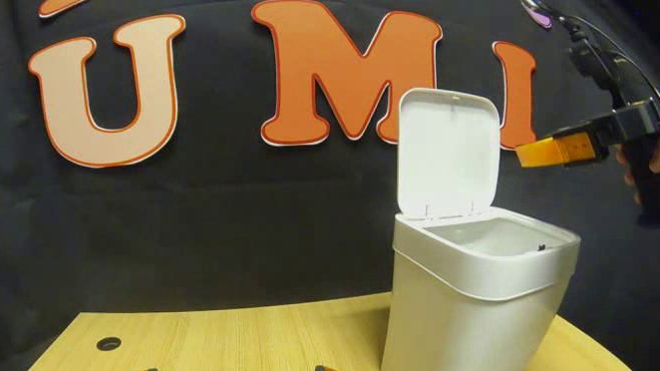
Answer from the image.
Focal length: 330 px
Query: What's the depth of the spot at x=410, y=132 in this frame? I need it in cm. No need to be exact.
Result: 43 centimeters.
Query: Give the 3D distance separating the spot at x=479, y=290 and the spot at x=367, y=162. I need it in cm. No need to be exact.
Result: 36 centimeters.
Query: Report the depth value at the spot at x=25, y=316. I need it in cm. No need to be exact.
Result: 39 centimeters.
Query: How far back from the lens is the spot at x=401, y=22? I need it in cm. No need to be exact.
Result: 55 centimeters.
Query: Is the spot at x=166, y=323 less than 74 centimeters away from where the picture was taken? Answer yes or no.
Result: Yes.
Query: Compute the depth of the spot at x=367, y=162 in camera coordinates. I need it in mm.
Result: 588 millimeters.
